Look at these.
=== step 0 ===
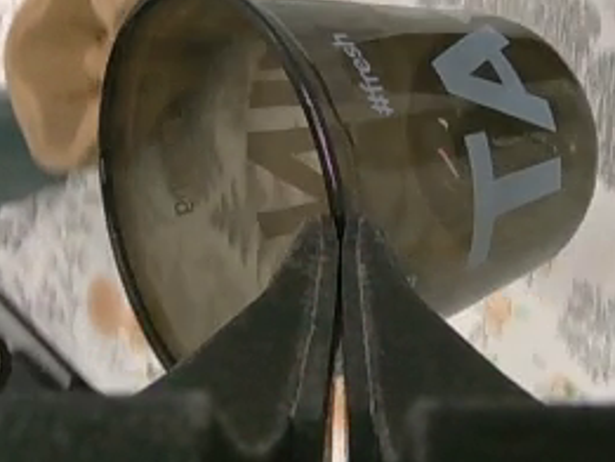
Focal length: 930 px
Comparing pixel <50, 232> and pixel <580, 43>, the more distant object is pixel <50, 232>.
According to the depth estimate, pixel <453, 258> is 0.172 m from the camera.
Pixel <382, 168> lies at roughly 0.152 m from the camera.
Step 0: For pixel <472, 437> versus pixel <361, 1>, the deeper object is pixel <361, 1>.
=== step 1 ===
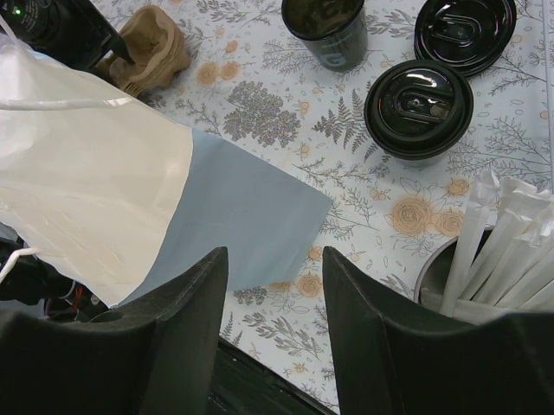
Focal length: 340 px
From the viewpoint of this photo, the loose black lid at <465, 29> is 0.341 m away.
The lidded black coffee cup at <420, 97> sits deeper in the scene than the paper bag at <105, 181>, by 0.092 m.
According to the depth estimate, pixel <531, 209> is 0.159 m from the camera.
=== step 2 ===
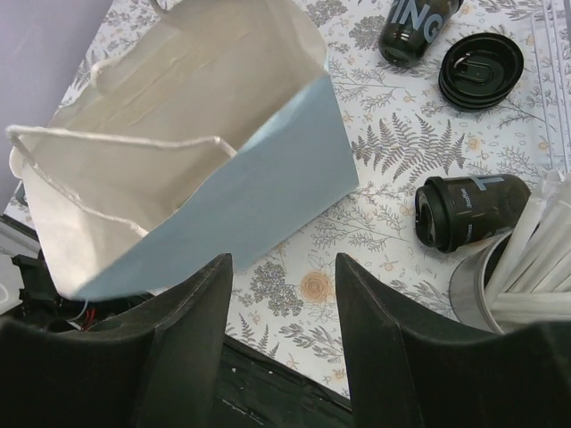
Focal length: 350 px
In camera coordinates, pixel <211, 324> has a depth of 0.109 m.
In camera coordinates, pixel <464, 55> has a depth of 0.446 m.
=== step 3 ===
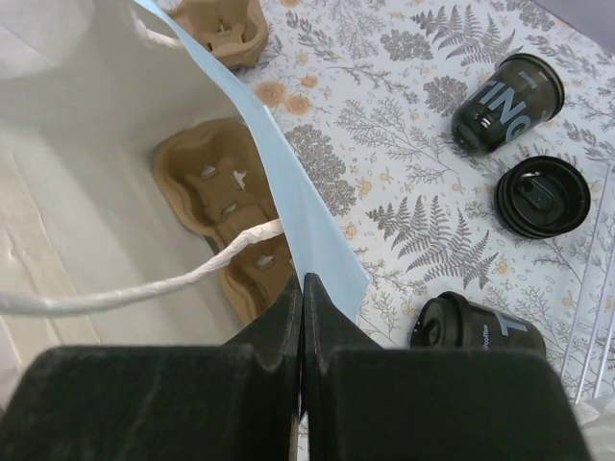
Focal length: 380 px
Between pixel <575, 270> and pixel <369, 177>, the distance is 0.260 m.
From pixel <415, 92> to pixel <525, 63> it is 0.129 m.
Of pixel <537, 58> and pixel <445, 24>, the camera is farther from pixel <445, 24>.
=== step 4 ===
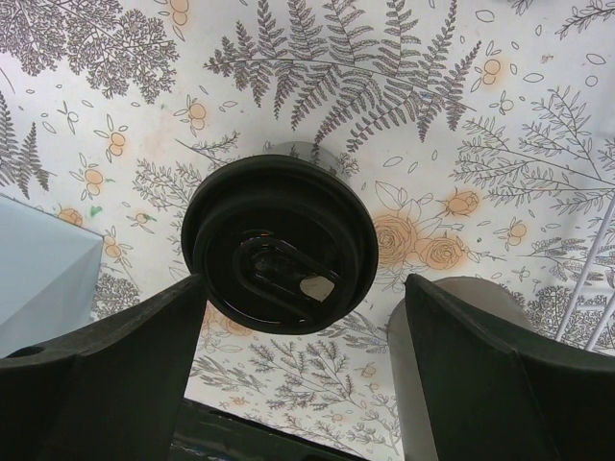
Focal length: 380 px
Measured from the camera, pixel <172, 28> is 0.219 m away.
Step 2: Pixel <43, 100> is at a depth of 0.697 m.
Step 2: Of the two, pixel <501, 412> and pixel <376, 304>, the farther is pixel <376, 304>.
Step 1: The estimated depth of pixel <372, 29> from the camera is 0.424 m.
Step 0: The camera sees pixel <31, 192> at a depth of 0.619 m.
